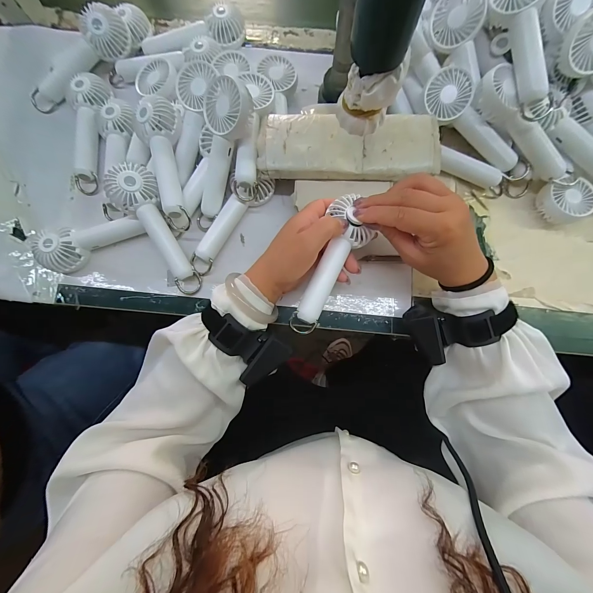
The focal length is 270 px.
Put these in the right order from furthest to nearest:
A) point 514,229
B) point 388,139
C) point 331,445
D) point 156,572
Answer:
point 514,229, point 388,139, point 331,445, point 156,572

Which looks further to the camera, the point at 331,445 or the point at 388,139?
the point at 388,139

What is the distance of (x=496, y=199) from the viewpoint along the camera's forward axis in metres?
0.361

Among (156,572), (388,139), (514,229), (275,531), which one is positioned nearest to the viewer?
(156,572)

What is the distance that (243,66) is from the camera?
365mm

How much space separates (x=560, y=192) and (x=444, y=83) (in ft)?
0.632

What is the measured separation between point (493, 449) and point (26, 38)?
2.675ft

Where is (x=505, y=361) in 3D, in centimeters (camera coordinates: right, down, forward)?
(20.4, 6.3, 26.4)

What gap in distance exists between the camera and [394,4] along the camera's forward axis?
174 millimetres

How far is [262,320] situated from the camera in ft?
0.971

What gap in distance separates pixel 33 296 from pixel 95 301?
0.078 meters

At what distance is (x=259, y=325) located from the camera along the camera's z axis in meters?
0.294

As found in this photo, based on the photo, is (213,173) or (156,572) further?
(213,173)

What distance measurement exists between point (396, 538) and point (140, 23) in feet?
2.192

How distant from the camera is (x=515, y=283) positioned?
345 millimetres

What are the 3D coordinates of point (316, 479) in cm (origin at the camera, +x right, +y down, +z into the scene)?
(1.7, 15.6, 23.1)

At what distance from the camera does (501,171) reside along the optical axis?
0.344m

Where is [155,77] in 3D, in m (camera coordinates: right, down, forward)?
(-0.189, -0.293, 0.362)

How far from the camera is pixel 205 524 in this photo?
7.39 inches

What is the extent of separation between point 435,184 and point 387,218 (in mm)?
54

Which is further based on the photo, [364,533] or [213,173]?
[213,173]

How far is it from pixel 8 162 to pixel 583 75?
28.61 inches

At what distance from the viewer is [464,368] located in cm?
29.8
